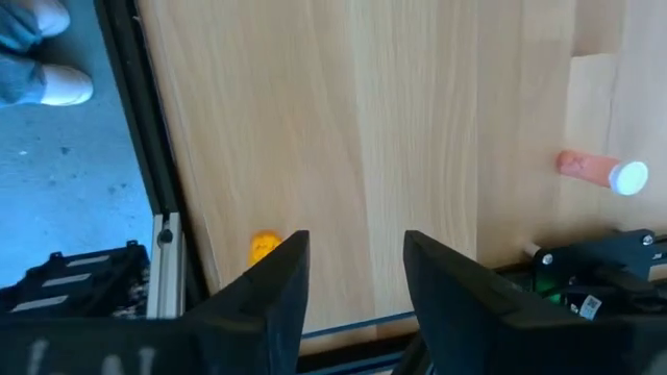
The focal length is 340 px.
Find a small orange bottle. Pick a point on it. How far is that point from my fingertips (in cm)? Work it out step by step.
Where the fingertips would meet: pixel (364, 242), depth ≈ 10.9 cm
Small orange bottle: pixel (621, 176), depth ≈ 25.4 cm
Ahead = object depth − fingertip depth = 25.4 − 10.9 = 14.5 cm
Right of the fingertips ≈ 21.1 cm
Down from the fingertips ≈ -2.5 cm
Straight-line distance = √(ahead² + right² + down²) = √(14.5² + 21.1² + (-2.5)²) = 25.7 cm
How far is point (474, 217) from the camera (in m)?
0.252
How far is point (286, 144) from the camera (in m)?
0.216
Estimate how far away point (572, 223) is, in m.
0.310
